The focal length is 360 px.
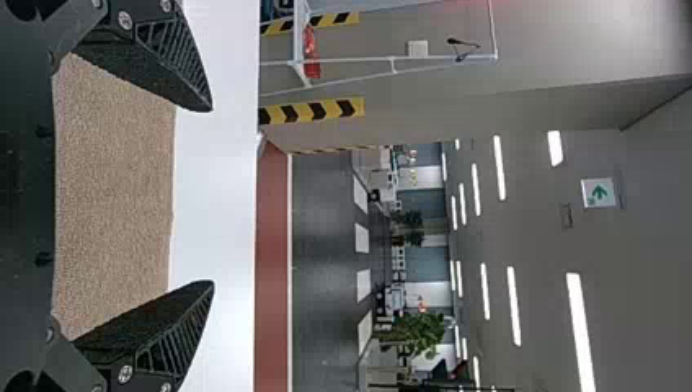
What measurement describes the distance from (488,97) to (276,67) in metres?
1.376

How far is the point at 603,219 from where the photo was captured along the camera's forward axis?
3089 millimetres

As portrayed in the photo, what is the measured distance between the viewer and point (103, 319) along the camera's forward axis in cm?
28.3

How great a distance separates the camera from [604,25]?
2048 millimetres

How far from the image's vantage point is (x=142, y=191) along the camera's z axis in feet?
1.069

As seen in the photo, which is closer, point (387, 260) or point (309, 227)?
point (309, 227)

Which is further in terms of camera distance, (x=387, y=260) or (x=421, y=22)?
(x=387, y=260)

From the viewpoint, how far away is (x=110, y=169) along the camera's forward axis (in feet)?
0.964

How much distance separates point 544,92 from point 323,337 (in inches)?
134.57

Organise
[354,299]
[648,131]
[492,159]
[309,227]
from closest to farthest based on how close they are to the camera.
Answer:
[648,131], [309,227], [354,299], [492,159]

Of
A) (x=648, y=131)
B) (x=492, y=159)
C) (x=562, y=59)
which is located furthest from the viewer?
(x=492, y=159)

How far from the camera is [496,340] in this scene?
7468 mm

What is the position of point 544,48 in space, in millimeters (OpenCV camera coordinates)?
(1150, -871, 2093)

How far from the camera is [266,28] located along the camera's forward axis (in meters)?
2.454

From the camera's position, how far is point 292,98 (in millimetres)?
2329

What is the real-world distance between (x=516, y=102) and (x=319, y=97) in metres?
1.258

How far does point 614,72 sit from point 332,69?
5.451 ft

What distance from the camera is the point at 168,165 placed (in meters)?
0.360

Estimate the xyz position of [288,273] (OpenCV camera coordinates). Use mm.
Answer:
(-557, 696, 3119)

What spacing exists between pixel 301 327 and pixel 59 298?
337.9 centimetres

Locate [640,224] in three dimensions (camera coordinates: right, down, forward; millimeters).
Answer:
(2120, 221, 2572)

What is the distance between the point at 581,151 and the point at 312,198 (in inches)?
109.94

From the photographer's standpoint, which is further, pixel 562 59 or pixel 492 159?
pixel 492 159
